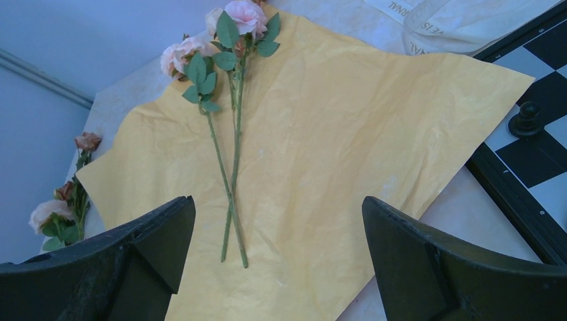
(1) If you covered the left half of this photo with your hand, would most of the black-and-white checked board near [516, 166] still be visible?
Solution: yes
(2) To keep clear of the black pawn, should the operator jog the gripper to the right or left, as seen in the camera image?
Solution: left
(3) Which gripper side, left or right, should face away from the black pawn for a sideways push, as the camera sees it?
Solution: left
(4) Which side edge of the image, left or right, would the black-and-white checked board near [516, 166] reach first if pushed sideways along the shortest route out?
Solution: right
